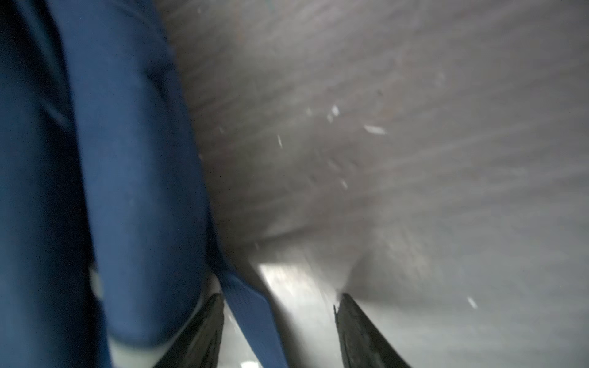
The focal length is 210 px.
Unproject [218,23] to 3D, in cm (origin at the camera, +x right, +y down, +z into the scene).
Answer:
(-2.8, -6.6, 9.0)

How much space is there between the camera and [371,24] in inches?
3.01

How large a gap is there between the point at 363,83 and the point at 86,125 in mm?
100

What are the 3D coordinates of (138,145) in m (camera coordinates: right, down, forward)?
(-0.049, -0.013, 0.070)

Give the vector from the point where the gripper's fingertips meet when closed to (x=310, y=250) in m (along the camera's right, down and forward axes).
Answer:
(0.014, -0.020, 0.007)

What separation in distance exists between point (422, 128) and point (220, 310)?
10.5 centimetres

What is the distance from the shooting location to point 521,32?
6.6cm

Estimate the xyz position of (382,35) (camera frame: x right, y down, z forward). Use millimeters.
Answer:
(37, -52, 76)

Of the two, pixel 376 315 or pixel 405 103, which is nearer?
pixel 405 103

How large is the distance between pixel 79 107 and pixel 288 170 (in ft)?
0.257

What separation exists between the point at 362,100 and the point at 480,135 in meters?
0.043

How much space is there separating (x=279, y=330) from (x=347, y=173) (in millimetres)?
91

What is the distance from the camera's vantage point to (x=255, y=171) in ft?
0.330

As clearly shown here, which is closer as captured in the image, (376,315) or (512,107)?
(512,107)

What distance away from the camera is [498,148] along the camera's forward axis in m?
0.074

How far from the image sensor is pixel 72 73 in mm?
70

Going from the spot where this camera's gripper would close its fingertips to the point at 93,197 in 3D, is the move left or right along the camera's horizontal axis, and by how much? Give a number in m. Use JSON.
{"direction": "left", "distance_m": 0.065}

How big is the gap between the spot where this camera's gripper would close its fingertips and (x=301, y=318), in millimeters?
25

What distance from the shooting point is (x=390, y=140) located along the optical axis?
0.270 ft

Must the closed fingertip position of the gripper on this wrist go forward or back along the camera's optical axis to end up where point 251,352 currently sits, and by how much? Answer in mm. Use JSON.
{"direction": "forward", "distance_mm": 31}

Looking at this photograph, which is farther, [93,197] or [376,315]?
[376,315]

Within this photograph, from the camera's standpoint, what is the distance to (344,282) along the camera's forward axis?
0.100 m

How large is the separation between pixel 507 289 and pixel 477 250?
0.72 inches

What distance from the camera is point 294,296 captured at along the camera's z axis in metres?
0.109

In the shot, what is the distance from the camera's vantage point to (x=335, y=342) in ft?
0.354
